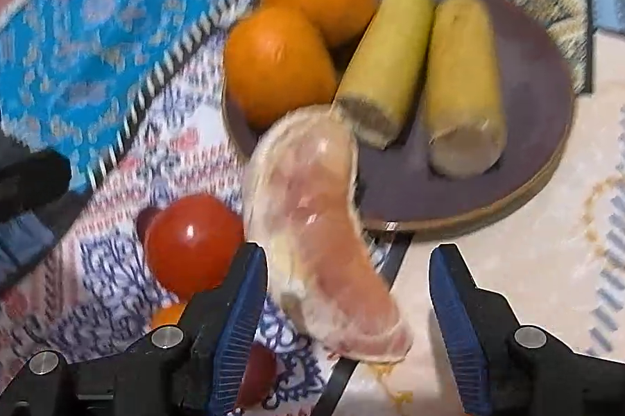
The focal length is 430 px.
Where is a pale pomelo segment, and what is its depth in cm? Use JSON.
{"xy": [320, 241], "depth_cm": 16.2}
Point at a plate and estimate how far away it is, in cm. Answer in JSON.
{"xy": [531, 82], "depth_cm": 22.0}
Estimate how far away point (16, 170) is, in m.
0.11
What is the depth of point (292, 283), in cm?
15.4
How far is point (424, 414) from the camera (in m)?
0.14
